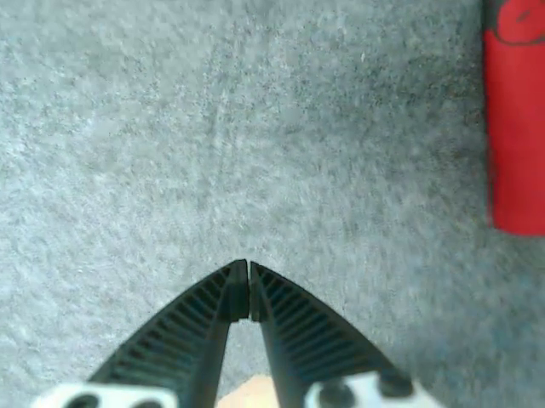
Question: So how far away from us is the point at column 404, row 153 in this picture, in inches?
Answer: I'd say 7.7 in.

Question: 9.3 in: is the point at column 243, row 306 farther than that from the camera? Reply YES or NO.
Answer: NO

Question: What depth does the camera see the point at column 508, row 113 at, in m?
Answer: Its depth is about 0.178 m.

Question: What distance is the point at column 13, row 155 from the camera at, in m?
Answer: About 0.205 m.

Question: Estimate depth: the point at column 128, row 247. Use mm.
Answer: Maybe 215 mm.

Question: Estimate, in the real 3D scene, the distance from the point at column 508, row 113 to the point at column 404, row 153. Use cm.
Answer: About 4.8 cm.

